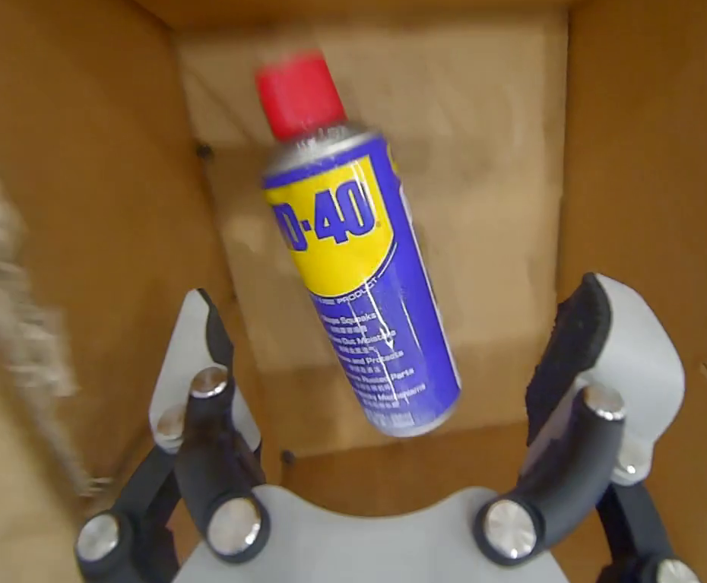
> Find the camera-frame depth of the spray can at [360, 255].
5.4 inches.
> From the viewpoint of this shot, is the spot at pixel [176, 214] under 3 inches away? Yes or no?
No.
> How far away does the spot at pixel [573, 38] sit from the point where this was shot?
7.2 inches.
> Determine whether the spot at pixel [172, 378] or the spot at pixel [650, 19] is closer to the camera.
The spot at pixel [172, 378].
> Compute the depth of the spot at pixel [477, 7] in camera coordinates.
7.0 inches.
